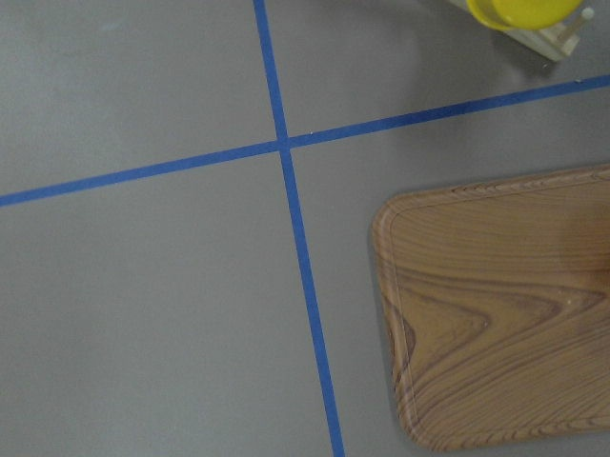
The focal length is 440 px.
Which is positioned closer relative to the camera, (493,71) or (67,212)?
(493,71)

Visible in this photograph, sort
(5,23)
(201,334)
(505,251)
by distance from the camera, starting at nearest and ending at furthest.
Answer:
(505,251) → (201,334) → (5,23)

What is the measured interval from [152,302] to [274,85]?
0.786ft

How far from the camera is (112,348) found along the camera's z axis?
1.381 ft

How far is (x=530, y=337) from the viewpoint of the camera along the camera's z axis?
1.244 ft

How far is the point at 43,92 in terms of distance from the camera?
44.6 centimetres

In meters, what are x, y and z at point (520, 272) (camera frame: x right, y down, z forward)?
(0.188, 0.037, 0.385)

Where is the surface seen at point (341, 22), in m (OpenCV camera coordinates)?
(0.035, -0.200, 0.424)

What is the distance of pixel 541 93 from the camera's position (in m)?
0.404

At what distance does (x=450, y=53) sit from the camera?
0.409m

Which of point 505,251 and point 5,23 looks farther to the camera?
point 5,23

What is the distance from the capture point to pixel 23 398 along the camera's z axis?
1.389ft

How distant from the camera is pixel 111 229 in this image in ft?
1.409

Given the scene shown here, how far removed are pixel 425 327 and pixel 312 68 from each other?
0.864ft

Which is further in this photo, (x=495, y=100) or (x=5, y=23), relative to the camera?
(x=5, y=23)

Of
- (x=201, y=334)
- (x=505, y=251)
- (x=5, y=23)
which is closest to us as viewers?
(x=505, y=251)

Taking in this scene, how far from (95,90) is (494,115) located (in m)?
0.387

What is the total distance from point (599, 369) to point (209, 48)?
0.460 meters

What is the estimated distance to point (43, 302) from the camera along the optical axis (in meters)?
0.429

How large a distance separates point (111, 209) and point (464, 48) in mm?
367

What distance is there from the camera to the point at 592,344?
0.375 m

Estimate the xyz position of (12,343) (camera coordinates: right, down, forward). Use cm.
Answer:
(-28.4, 11.0, 42.8)

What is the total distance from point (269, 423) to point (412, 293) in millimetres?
176
